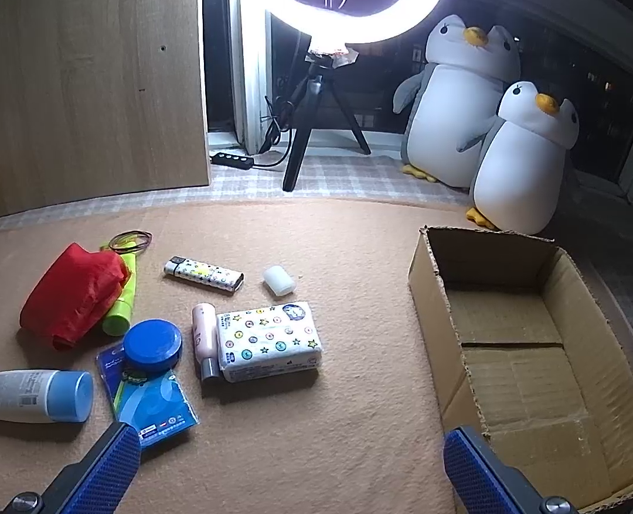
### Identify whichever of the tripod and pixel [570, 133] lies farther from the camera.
It would be the tripod.

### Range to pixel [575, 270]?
Its depth is about 0.298 metres.

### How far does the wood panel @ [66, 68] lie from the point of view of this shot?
That's 0.374 metres.

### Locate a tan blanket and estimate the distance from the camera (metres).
[289, 501], 0.192 metres

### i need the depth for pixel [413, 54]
About 0.524 metres from the camera.

